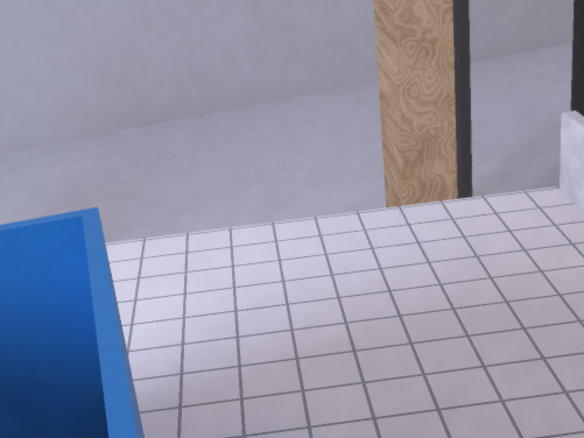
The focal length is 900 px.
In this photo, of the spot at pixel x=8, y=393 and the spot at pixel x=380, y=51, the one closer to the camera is the spot at pixel x=8, y=393.
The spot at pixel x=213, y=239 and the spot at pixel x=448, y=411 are 18.2 inches apart.
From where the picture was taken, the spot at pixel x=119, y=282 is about 41.2 inches away.
